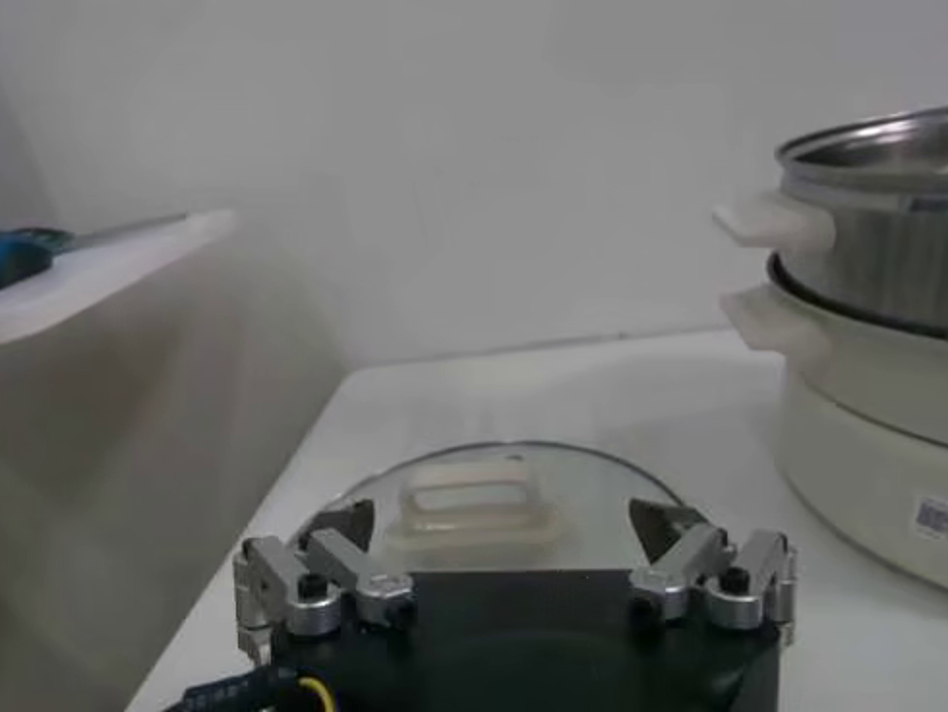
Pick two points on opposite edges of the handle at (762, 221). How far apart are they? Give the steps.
Physical size ≈ 6.1 cm
Opposite edges: (716, 221), (832, 221)
Apparent size = 832 - 716 = 116 px
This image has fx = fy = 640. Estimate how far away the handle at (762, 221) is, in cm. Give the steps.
Depth = focal length × physical size / apparent size = 640 × 6.1 / 116 = 33.7 cm
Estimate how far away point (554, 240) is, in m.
0.683
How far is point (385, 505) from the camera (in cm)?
47.5
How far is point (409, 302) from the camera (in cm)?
72.2
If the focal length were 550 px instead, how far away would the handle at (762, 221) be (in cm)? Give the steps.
Depth = focal length × physical size / apparent size = 550 × 6.1 / 116 = 28.9 cm
